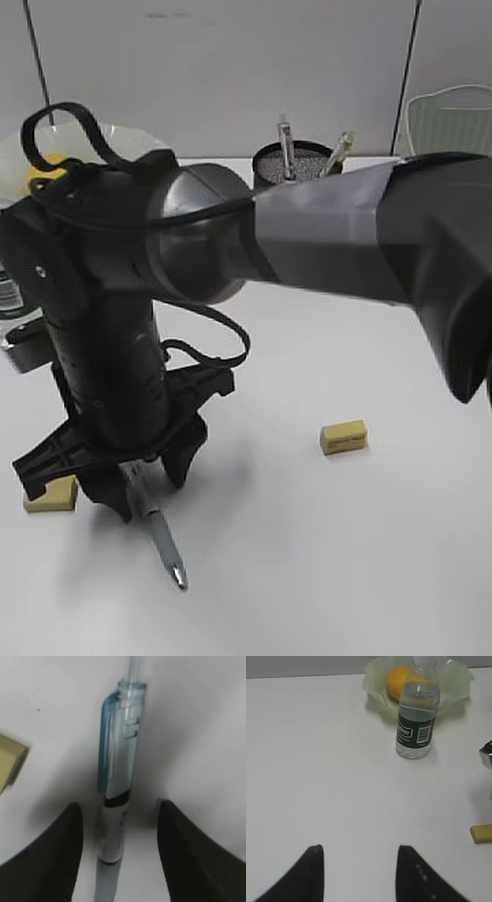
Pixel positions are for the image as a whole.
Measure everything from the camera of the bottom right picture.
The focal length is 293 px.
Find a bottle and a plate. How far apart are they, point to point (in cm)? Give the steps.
Bottle: at (418, 712), depth ≈ 43.0 cm
Plate: at (460, 680), depth ≈ 57.9 cm
Offset in the image plane ≈ 15.3 cm
Depth offset = 57.9 − 43.0 = 14.9 cm
Distance = √(offset in the image plane² + depth offset²) = √(15.3² + 14.9²) = 21.4 cm
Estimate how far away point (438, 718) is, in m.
0.565
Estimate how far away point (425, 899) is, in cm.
8.0
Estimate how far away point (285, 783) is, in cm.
46.6
